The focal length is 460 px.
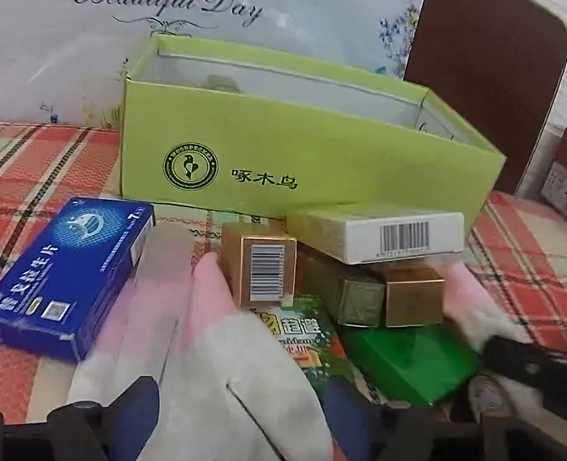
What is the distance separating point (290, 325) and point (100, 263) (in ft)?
0.326

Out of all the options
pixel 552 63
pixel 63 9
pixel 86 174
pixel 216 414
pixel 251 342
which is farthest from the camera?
pixel 552 63

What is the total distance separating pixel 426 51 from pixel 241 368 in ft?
1.286

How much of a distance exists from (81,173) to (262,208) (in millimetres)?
140

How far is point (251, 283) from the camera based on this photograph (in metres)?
0.192

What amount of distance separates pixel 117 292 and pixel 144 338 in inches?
1.24

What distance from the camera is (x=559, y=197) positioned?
1.715ft

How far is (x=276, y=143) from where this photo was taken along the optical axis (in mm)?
294

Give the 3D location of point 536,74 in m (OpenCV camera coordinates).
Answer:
(0.303, -0.191, 0.462)

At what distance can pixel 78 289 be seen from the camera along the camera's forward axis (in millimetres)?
197

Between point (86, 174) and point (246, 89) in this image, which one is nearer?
point (86, 174)

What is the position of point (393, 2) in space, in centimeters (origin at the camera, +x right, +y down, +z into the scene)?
(11.2, -22.7, 40.4)

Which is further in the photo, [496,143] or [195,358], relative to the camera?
[496,143]

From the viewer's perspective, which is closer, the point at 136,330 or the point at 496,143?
the point at 136,330

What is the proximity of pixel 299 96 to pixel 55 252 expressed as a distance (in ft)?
0.961

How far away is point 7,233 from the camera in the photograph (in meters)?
0.245

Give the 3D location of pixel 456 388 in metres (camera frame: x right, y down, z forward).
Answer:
(0.091, 0.079, 0.214)

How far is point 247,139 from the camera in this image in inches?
11.43

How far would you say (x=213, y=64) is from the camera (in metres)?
0.406

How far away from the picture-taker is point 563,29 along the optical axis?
1.433 feet

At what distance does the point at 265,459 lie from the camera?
0.158m

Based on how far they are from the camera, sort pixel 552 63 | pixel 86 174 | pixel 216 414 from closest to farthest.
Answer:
1. pixel 216 414
2. pixel 86 174
3. pixel 552 63

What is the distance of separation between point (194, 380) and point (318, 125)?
7.16 inches
